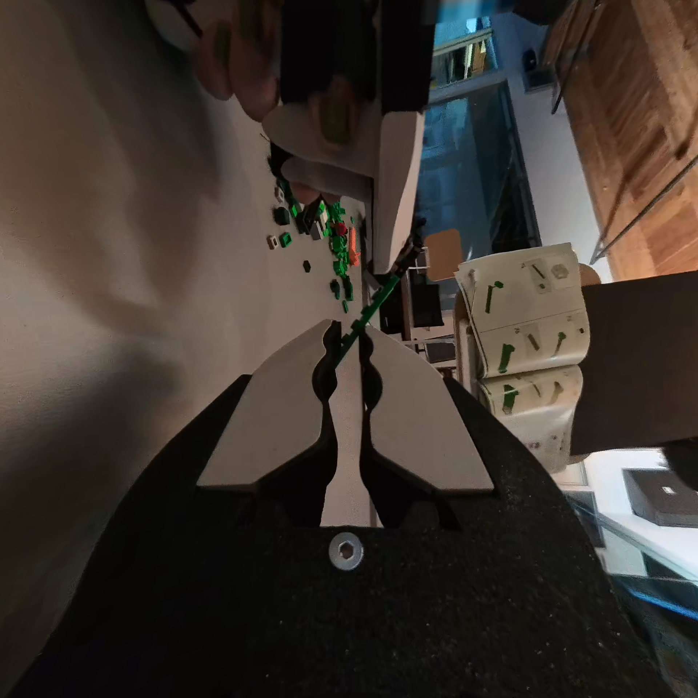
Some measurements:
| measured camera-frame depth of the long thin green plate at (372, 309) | 131 mm |
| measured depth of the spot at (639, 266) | 3399 mm |
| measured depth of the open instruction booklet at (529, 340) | 429 mm |
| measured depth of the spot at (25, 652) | 70 mm |
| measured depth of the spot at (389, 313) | 1913 mm |
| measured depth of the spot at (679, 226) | 3000 mm |
